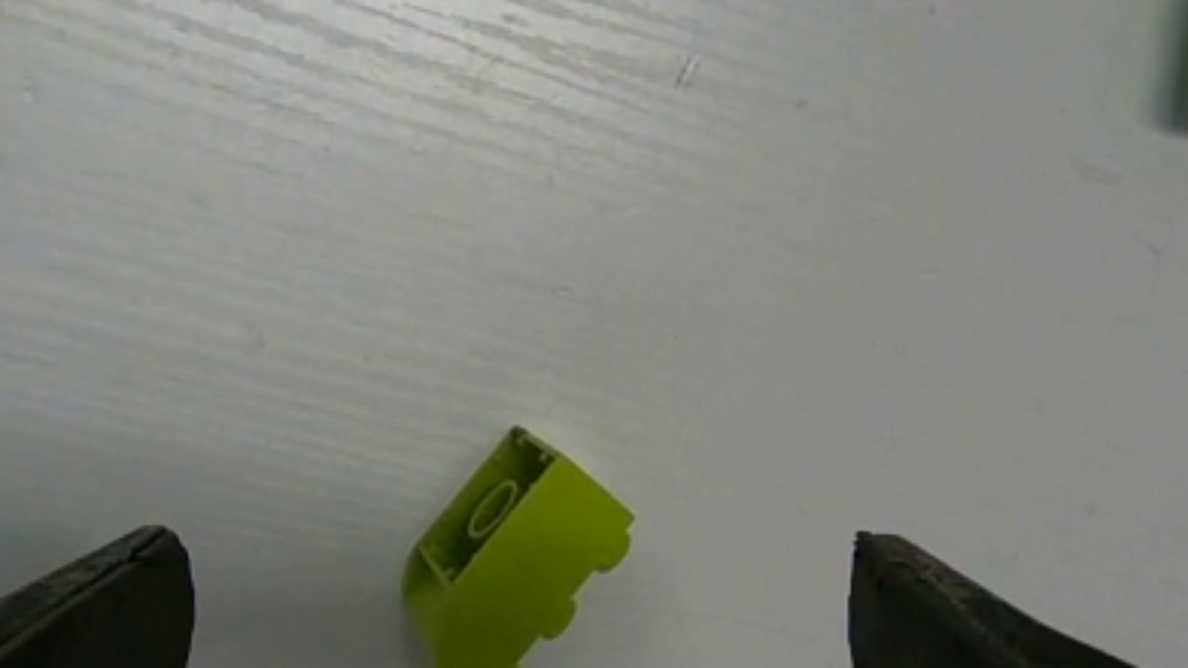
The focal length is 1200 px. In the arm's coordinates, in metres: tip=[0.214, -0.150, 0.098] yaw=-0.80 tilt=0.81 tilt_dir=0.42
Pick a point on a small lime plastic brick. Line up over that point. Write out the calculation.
Small lime plastic brick: at (502, 563)
Going straight down, the gripper lands at: (377, 453)
Gap right in the picture ≈ 0.016 m
Gap up in the picture ≈ -0.016 m
Picture right, in the arm's axes = (cos(yaw), sin(yaw)) = (cos(-0.80), sin(-0.80)) = (0.697, -0.717)
Picture up, in the arm's axes = (-sin(yaw), cos(yaw)) = (0.717, 0.697)
Move = gap right × picture right + gap up × picture up = 0.016 × (0.697, -0.717) + (-0.016) × (0.717, 0.697) = (0.000, -0.023) m
Target = tip + move = (0.214, -0.150) + (0.000, -0.023) = (0.214, -0.173) m
Distance to move = √(0.000² + (-0.023)²) = 0.023 m
Lined up to begin with (within 0.02 m)? 0.023 ≥ 0.02, so no
